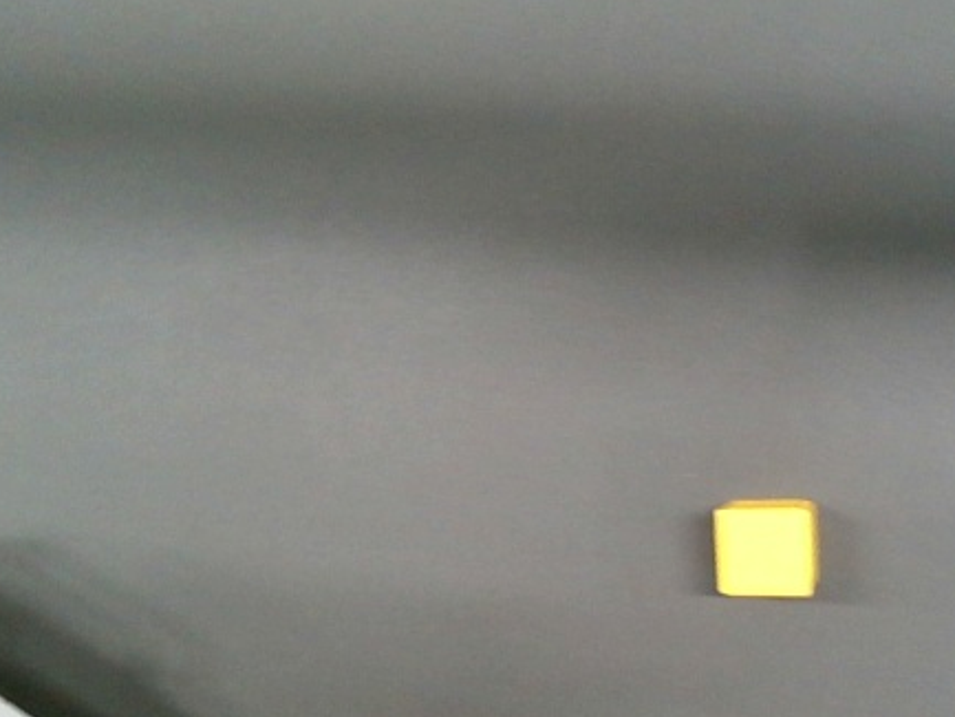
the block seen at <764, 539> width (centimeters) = 6
